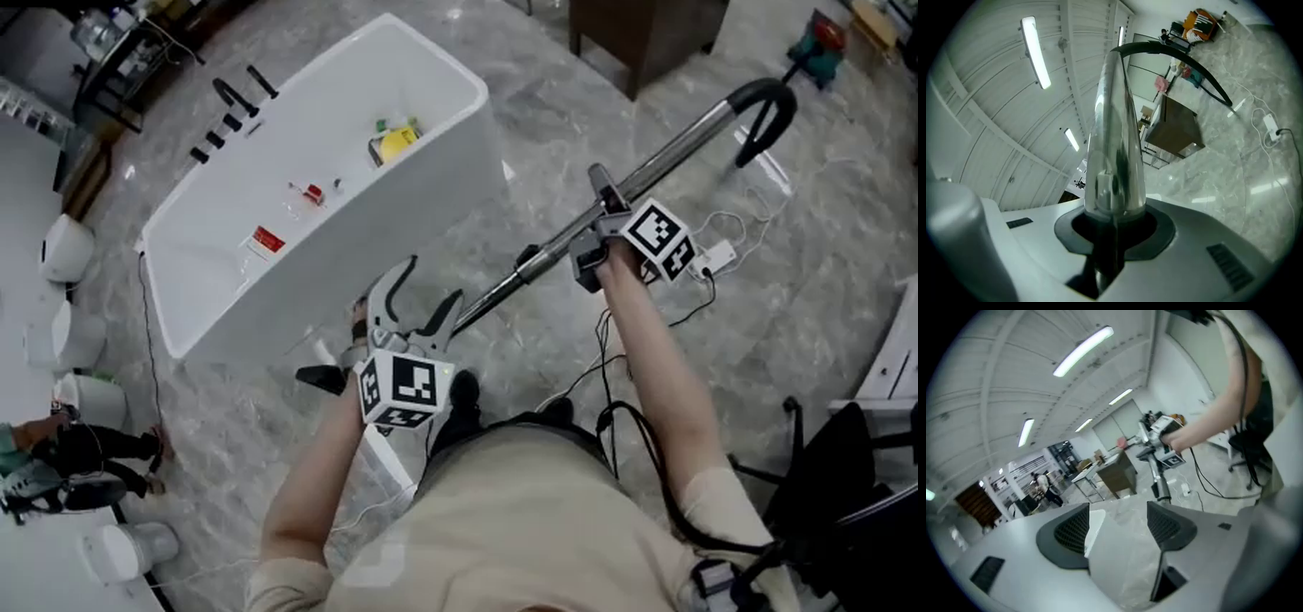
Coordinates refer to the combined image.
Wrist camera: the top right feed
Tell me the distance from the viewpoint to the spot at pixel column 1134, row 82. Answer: 441.2 cm
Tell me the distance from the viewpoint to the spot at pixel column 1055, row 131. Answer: 215.2 cm
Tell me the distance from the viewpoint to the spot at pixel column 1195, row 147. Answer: 104.8 cm
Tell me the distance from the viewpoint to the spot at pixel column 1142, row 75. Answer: 390.1 cm
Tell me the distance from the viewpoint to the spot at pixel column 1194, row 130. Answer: 99.3 cm
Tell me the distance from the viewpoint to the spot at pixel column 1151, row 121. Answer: 135.0 cm
